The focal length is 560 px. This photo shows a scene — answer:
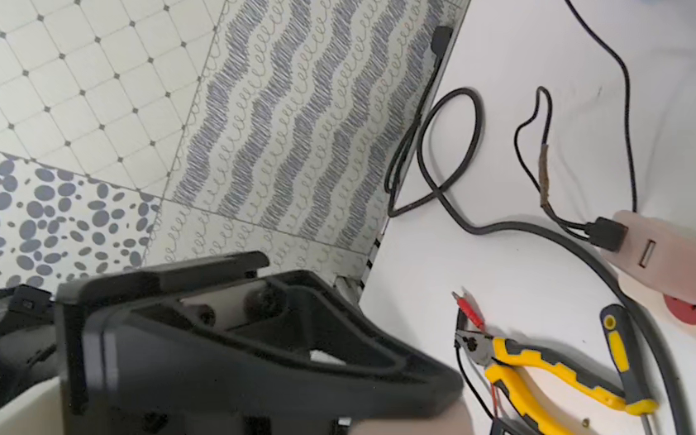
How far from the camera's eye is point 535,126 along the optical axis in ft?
1.543

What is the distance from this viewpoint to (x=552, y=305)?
400 millimetres

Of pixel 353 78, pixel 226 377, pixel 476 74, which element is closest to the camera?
pixel 226 377

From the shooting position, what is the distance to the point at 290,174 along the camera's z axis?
76.5 centimetres

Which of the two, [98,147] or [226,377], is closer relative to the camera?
[226,377]

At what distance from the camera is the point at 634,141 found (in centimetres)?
36.3

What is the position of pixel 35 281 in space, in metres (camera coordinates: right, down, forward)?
(-0.377, 0.071, 0.728)

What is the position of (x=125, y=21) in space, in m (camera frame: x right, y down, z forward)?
(-0.251, -0.210, 0.659)

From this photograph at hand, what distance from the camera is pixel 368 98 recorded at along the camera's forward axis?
75.9 cm

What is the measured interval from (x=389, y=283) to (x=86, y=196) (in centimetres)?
38.1

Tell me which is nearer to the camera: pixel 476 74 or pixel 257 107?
pixel 476 74

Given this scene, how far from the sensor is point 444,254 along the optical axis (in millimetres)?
559

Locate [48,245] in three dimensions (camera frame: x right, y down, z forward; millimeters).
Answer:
(-358, 29, 718)

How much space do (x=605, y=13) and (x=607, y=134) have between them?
101 millimetres

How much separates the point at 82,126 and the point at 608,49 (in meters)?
0.582

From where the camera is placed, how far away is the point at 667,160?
33.5 centimetres

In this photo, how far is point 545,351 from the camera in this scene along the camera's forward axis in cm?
37.9

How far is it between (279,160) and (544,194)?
1.363 feet

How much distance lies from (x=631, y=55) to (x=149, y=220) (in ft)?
1.933

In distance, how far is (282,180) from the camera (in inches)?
30.15

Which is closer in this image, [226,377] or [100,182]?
[226,377]

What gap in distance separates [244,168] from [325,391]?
25.32 inches

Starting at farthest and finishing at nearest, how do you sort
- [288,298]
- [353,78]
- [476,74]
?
[353,78] > [476,74] > [288,298]
